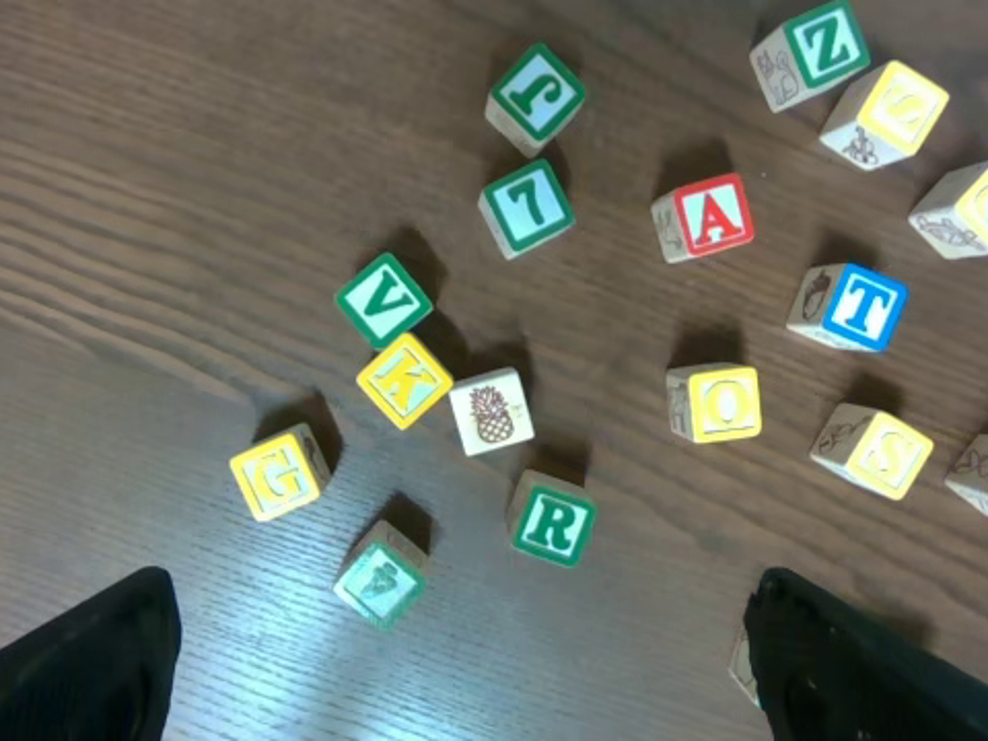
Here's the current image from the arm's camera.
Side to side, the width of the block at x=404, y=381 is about 1.2 inches.
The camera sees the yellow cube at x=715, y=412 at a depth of 11.2 inches.
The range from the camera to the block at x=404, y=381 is 11.0 inches.
